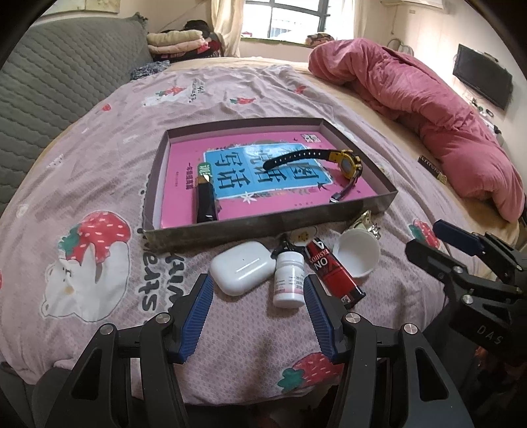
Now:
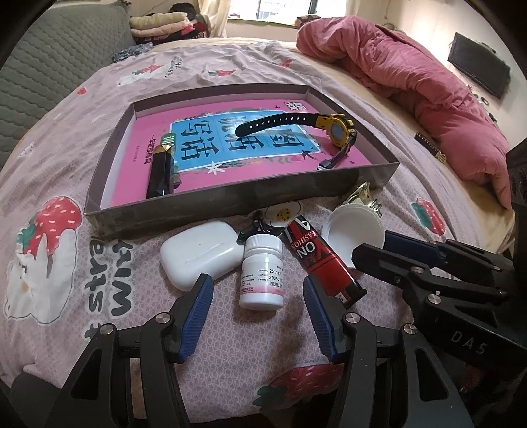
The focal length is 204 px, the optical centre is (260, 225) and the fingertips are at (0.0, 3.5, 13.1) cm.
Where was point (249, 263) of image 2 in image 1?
[281, 272]
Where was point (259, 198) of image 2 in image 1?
[285, 223]
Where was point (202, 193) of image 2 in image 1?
[241, 220]
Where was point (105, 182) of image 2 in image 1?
[154, 204]
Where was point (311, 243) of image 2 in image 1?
[324, 258]
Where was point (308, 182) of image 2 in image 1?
[322, 210]
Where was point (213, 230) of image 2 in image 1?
[251, 249]
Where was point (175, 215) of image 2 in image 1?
[220, 235]
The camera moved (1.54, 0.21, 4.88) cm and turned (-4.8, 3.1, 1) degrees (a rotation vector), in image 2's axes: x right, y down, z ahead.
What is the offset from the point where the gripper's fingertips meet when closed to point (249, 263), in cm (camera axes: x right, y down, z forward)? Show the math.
Match in image 1: (281, 272)
Lens distortion: small
Corrected for the turn = (281, 272) rotated by (4.8, -3.1, -1) degrees = (270, 254)
Shift in x = 270 - 249 = 21 px
Pixels from centre = 270 - 260 = 10 px
Depth = (focal length * move right - pixels from centre * move ahead) / shift = (204 * 1.54 - 10 * 4.88) / 21 = (314.16 - 48.8) / 21 = 265.36 / 21 = 12.6 cm
Right of the camera = (x - centre x) * depth / focal length = (249 - 260) * 12.6 / 204 = -0.7 cm
Down from the camera = (y - centre y) * depth / focal length = (263 - 225) * 12.6 / 204 = 2.3 cm
Offset = (right, down, depth) - fingertips = (-0.7, 2.3, 12.6) - (0.0, 3.5, 13.1) = (-0.7, -1.2, -0.5) cm
Between the fingers? maybe
